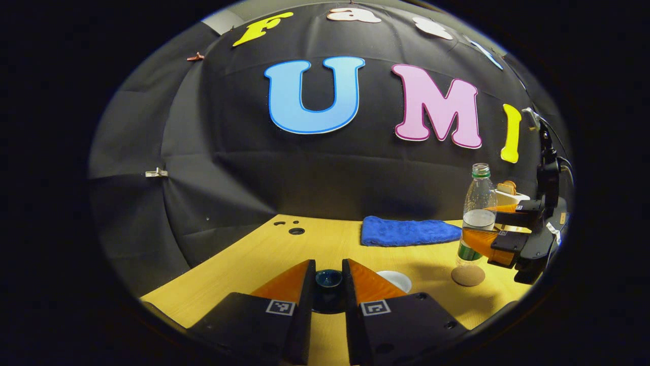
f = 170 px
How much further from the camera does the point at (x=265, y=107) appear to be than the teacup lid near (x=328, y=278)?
Approximately 34.0 centimeters.

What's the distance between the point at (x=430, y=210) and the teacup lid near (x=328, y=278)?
Approximately 54.8 centimeters.

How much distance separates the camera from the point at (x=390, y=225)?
Approximately 52.2 centimeters.

